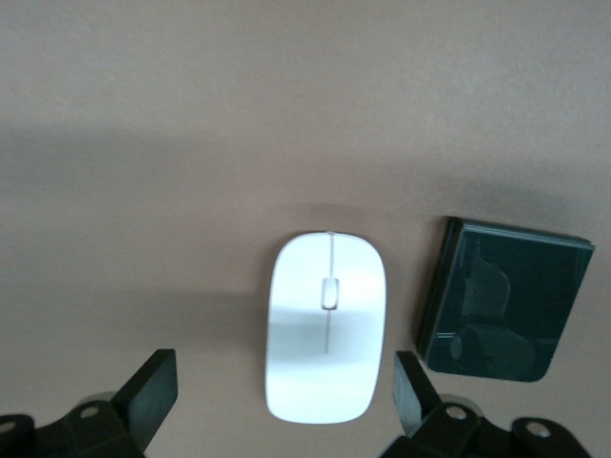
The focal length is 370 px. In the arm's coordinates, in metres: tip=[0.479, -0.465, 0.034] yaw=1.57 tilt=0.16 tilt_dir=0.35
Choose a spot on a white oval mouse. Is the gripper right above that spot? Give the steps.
White oval mouse: pixel (327, 295)
Spot straight below the gripper: (285, 352)
Error right in the picture ≈ 0.021 m
Error up in the picture ≈ 0.029 m
Picture right, in the arm's axes = (cos(yaw), sin(yaw)) = (cos(1.57), sin(1.57)) = (0.001, 1.000)
Picture up, in the arm's axes = (-sin(yaw), cos(yaw)) = (-1.000, 0.001)
Move = error right × picture right + error up × picture up = 0.021 × (0.001, 1.000) + 0.029 × (-1.000, 0.001) = (-0.029, 0.021) m
Target = tip + move = (0.479, -0.465) + (-0.029, 0.021) = (0.450, -0.444) m
Distance to move = √((-0.029)² + 0.021²) = 0.036 m
Lined up (within 0.02 m)? 0.036 ≥ 0.02, so no
